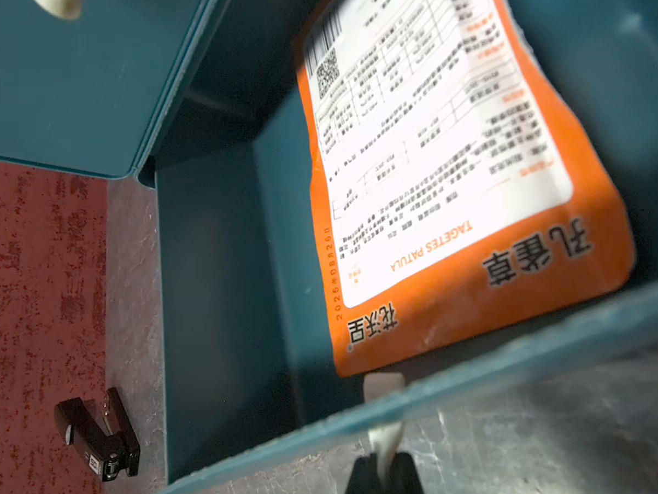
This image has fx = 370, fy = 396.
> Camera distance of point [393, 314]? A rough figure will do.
The depth at point [393, 314] is 12 cm.
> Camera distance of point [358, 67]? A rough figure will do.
The depth at point [358, 67] is 15 cm.
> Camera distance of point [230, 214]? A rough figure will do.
The depth at point [230, 214] is 20 cm.
